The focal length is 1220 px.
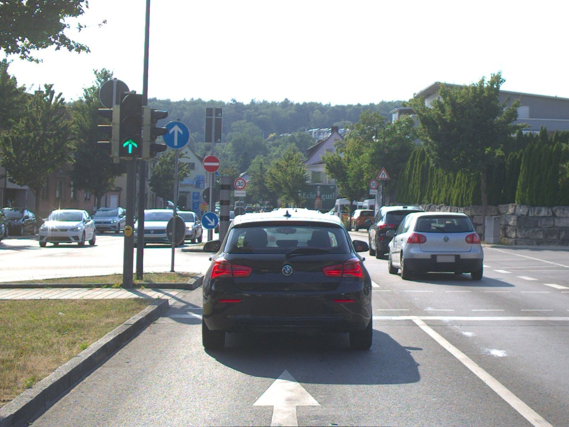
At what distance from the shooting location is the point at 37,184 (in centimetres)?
7968

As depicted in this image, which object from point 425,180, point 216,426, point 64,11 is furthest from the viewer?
point 425,180

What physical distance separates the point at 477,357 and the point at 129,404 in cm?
430

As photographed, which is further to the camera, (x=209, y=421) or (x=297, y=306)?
(x=297, y=306)

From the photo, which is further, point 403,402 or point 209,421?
point 403,402

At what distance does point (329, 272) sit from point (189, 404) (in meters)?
2.78

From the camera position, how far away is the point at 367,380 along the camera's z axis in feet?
35.1

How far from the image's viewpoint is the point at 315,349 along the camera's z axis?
41.4 feet

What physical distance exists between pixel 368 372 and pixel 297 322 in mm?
875

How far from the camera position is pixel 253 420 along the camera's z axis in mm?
8719

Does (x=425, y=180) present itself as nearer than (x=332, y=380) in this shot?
No

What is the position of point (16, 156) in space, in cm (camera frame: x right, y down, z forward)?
(-1576, -334, 7177)

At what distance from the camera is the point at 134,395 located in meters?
9.78

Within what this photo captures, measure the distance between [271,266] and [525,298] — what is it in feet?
33.0

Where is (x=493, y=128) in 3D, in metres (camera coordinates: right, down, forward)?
(9.35, -3.76, 54.49)

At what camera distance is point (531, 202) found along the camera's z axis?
52935mm

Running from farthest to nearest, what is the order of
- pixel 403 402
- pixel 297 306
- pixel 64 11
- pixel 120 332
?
pixel 120 332 → pixel 297 306 → pixel 64 11 → pixel 403 402

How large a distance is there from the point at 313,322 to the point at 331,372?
69cm

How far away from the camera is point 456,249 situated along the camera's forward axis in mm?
25271

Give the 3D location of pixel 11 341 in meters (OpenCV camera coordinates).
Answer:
(-2.89, 1.34, 12.92)

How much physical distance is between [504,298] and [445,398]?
11396 mm

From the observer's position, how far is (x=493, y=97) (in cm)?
5412

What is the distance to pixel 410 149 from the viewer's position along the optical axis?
77.9 meters
